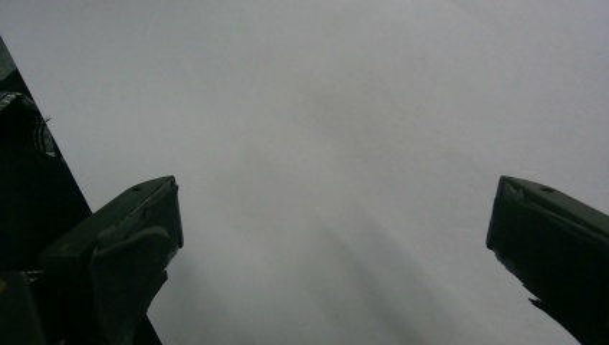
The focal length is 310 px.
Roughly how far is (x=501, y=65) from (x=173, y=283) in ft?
0.68

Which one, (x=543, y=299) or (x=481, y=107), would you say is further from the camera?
(x=481, y=107)

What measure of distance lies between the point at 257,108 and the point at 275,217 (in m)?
0.06

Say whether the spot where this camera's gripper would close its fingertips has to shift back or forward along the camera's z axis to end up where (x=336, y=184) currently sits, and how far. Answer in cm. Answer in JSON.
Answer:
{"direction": "forward", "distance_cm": 4.2}

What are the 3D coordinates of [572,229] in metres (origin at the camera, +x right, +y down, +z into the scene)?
(0.055, 0.012, 0.063)

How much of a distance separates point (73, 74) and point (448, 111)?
8.75 inches

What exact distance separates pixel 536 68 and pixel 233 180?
7.08 inches

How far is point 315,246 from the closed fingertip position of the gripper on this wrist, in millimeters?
41

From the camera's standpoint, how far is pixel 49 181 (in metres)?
0.22

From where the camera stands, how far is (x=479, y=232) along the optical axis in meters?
0.14

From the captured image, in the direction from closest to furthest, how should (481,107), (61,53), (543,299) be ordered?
1. (543,299)
2. (481,107)
3. (61,53)

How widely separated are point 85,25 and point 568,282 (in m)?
0.27

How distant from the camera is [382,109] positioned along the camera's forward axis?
170 mm

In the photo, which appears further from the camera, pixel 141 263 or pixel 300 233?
pixel 300 233

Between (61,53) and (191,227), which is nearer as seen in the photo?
(191,227)

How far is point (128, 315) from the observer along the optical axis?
67 mm

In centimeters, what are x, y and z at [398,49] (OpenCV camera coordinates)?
(5.7, -7.3, 18.6)

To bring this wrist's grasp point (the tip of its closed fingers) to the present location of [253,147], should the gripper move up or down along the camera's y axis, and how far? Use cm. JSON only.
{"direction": "up", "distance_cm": 2.0}

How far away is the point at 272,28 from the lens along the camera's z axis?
0.649 ft

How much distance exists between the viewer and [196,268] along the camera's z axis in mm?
141

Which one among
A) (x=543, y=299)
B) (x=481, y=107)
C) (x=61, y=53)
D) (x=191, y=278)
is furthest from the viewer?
(x=61, y=53)

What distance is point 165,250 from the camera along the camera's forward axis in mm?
84

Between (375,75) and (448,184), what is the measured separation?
74 mm

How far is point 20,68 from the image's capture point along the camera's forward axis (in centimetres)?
19.4

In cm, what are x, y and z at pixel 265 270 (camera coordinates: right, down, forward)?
(-1.7, 4.4, 13.9)

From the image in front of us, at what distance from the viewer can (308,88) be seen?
7.00 inches

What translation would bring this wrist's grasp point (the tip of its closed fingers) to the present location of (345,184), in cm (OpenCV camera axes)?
(1.2, 0.0, 4.1)
